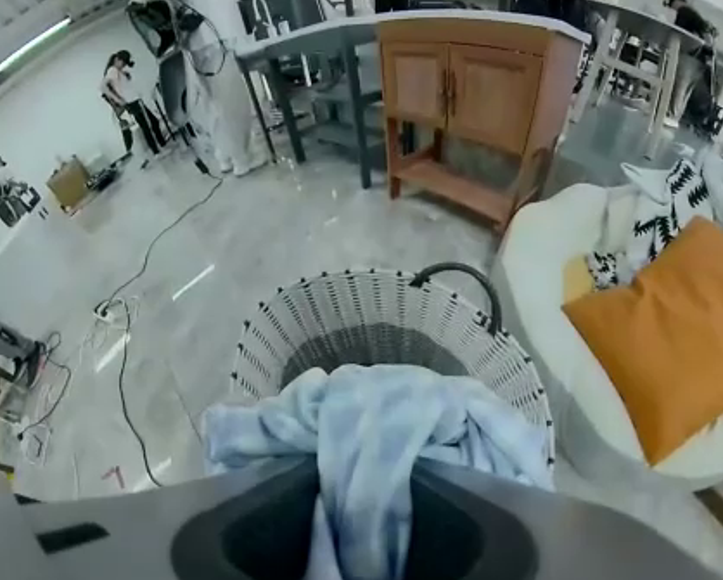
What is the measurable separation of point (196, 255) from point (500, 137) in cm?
138.7

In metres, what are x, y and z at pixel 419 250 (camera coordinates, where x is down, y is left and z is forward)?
(-0.163, -0.233, 1.048)

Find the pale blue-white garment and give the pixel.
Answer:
(371,438)

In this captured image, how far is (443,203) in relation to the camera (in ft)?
4.078

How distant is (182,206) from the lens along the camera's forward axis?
1.631 m

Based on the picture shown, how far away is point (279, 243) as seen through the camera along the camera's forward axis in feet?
3.864

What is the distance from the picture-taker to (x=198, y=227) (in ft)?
4.568

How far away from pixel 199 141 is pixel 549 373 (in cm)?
324.2

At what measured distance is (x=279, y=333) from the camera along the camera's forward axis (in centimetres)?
45.2

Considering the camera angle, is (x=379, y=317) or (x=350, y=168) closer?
(x=379, y=317)

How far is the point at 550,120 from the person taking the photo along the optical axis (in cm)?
68.8

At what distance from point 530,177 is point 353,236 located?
746 millimetres

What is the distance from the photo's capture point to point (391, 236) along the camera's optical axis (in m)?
1.120

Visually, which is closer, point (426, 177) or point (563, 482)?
point (563, 482)

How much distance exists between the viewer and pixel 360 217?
1235 millimetres

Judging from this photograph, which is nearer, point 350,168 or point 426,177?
point 426,177

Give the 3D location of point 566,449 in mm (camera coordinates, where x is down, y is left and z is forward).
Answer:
(391, -534, 493)

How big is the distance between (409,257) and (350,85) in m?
0.797
